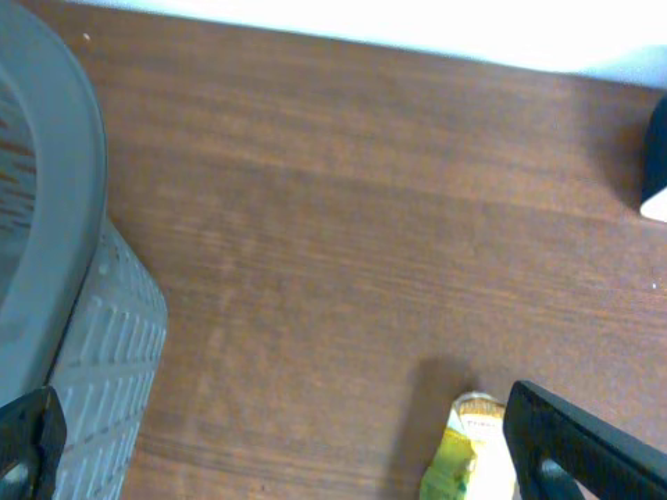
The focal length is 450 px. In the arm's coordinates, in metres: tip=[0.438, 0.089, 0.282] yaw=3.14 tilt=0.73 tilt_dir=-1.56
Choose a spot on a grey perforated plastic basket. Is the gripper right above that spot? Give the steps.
Grey perforated plastic basket: pixel (68, 318)
Where the gripper would land: (291, 386)
Error right in the picture ≈ -0.061 m
Error up in the picture ≈ 0.022 m
Picture right, in the arm's axes = (cos(yaw), sin(yaw)) = (cos(3.14), sin(3.14)) = (-1.000, 0.002)
Picture up, in the arm's axes = (-sin(yaw), cos(yaw)) = (-0.002, -1.000)
Move = error right × picture right + error up × picture up = -0.061 × (-1.000, 0.002) + 0.022 × (-0.002, -1.000) = (0.061, -0.022) m
New position = tip + move = (0.438, 0.089) + (0.061, -0.022) = (0.499, 0.067) m
Length of the move = √(0.061² + (-0.022)²) = 0.065 m
Lined up (within 0.02 m)? 0.065 ≥ 0.02, so no
